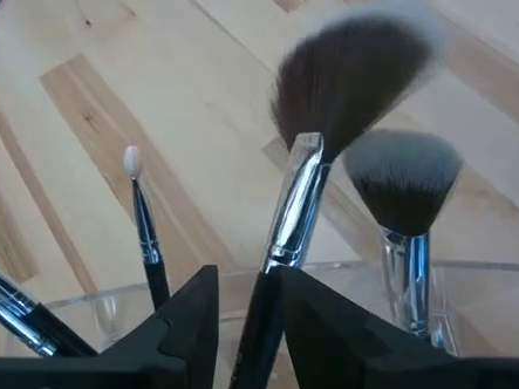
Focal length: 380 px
1. Along the tool's pointing axis, how far past the tip is the holder at (493, 293)? Reply in plain English.
The approach depth from the fingertips to the holder at (493, 293) is about 7 cm.
